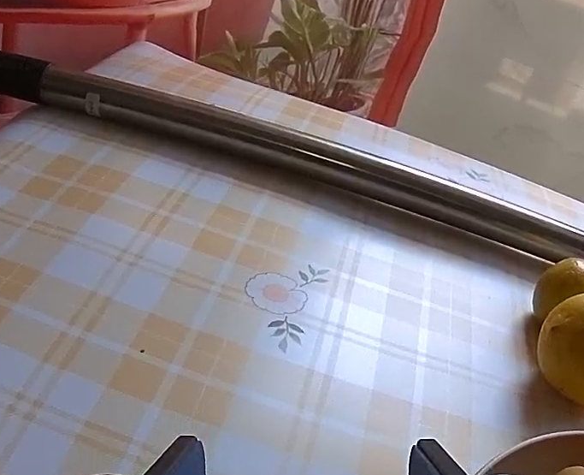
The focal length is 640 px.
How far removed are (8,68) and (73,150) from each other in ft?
0.323

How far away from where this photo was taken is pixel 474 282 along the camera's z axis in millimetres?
371

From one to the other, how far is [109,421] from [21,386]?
0.127ft

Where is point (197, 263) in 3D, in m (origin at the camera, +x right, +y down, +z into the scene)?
(-0.047, 0.013, 0.321)

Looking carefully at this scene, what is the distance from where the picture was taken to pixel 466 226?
408 mm

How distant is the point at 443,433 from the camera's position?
0.873 ft

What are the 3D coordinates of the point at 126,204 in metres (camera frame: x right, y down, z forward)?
(-0.092, -0.019, 0.347)

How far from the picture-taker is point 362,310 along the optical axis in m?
0.324

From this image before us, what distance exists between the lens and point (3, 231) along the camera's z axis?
0.303m

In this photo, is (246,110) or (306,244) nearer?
(306,244)

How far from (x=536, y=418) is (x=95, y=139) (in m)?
0.311

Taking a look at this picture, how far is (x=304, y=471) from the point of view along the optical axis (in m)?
0.234

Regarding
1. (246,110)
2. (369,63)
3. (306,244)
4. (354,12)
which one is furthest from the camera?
(369,63)

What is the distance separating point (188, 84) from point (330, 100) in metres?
0.668

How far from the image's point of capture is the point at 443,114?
4.824ft

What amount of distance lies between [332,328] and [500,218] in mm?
164

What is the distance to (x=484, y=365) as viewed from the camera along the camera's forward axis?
311mm

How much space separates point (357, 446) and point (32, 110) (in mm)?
320

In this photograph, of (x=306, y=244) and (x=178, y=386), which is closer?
(x=178, y=386)

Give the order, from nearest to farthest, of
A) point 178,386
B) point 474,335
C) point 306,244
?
point 178,386 < point 474,335 < point 306,244

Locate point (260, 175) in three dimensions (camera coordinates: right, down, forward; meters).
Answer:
(-0.020, -0.040, 0.411)

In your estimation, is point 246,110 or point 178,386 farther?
point 246,110

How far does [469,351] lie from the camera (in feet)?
1.046
